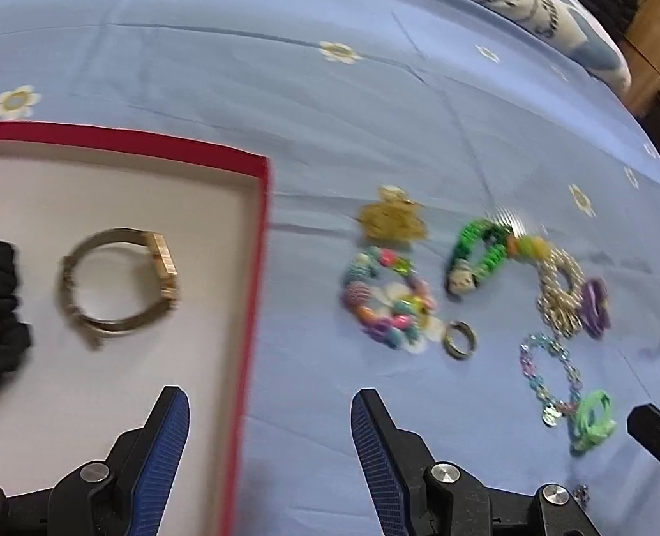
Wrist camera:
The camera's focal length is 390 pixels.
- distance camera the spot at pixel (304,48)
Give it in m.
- 0.365 metres
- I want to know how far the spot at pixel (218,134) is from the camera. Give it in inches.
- 10.4 inches
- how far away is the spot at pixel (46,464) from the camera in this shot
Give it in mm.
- 122 millimetres
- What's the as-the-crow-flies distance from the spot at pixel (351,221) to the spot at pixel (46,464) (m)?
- 0.224 metres
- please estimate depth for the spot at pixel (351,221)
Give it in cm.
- 25.8 centimetres
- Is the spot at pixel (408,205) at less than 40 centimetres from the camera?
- yes
